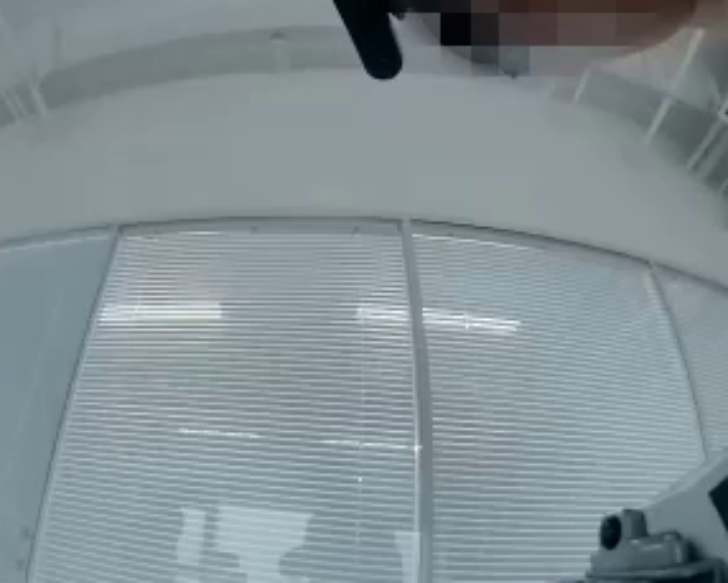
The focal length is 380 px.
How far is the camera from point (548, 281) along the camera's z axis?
1528 mm

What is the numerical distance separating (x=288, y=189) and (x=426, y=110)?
896 mm

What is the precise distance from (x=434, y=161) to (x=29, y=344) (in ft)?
5.88

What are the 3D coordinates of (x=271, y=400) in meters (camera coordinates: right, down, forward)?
(-0.255, 0.307, 1.060)

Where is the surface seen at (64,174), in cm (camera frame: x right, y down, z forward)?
(-138.6, -70.2, 159.8)

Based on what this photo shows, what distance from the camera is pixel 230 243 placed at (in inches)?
55.71

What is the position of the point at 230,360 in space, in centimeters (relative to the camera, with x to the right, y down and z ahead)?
(-39.6, 19.7, 111.8)

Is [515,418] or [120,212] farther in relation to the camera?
[120,212]

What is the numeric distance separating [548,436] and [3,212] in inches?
96.84

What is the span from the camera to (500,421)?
115.2cm

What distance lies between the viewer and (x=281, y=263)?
4.530 ft

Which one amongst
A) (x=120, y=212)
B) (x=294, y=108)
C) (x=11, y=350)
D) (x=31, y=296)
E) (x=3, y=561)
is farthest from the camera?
(x=294, y=108)

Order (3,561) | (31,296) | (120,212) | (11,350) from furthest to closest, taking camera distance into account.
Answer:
(120,212)
(31,296)
(11,350)
(3,561)

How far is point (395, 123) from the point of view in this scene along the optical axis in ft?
6.36

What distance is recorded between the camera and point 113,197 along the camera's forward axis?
1504 millimetres

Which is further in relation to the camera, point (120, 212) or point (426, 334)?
point (120, 212)

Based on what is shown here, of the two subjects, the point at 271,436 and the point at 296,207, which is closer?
the point at 271,436

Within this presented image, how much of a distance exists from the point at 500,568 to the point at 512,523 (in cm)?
13.1

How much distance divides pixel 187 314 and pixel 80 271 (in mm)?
539

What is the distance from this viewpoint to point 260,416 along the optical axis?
1.03 metres

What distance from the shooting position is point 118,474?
0.83m

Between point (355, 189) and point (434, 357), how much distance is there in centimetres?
75.5

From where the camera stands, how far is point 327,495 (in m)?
0.93
